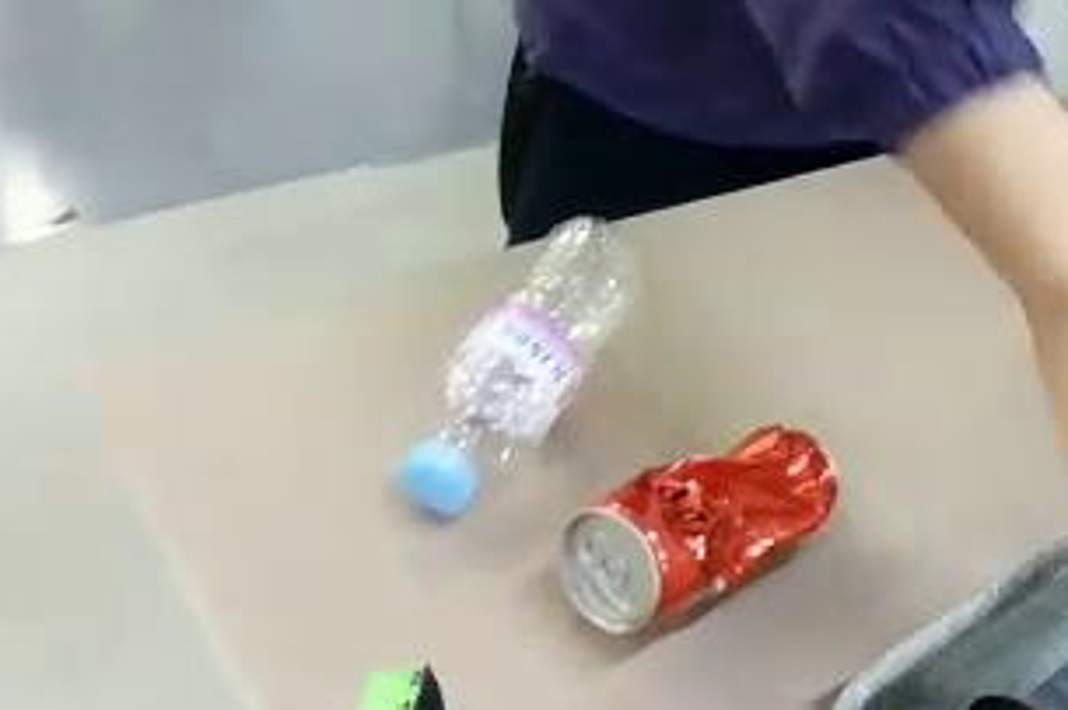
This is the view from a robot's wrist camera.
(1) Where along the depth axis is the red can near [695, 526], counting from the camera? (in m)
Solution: 0.507m.
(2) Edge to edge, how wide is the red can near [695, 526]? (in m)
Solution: 0.060m.
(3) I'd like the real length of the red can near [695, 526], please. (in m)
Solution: 0.133m.
